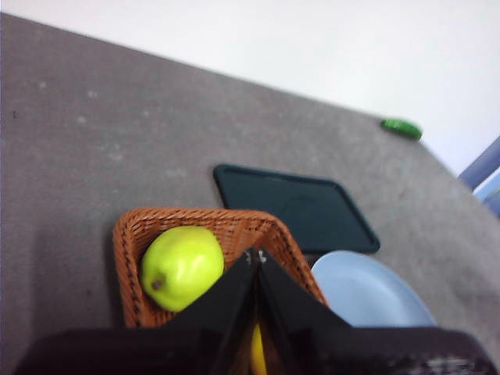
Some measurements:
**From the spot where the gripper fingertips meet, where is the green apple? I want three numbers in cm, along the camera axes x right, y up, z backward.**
[-6.1, -3.5, -16.4]

